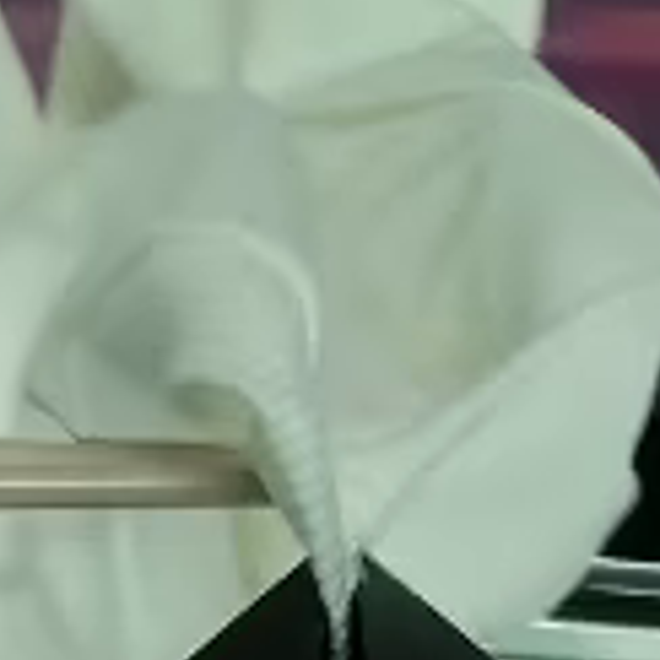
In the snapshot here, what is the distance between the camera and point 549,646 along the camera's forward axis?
0.475 m

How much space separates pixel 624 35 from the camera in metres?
0.466

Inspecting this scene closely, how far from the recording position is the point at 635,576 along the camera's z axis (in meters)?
0.475

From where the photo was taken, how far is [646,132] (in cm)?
46.6
